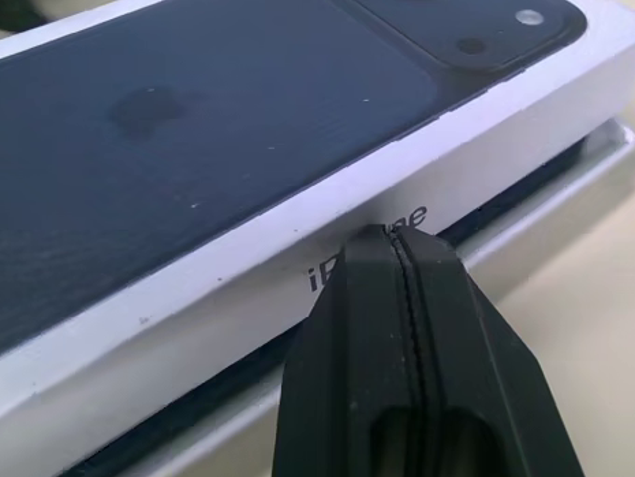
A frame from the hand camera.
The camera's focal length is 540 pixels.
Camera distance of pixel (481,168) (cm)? It's about 10.8 centimetres away.
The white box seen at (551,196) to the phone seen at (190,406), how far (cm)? It's about 9.7 centimetres.
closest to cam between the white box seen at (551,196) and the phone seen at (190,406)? The phone is nearer.
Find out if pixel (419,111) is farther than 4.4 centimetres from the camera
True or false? true
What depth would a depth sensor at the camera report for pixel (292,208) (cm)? About 9.1 centimetres from the camera.
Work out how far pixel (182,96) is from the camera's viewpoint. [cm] Looks like 10.9 centimetres.
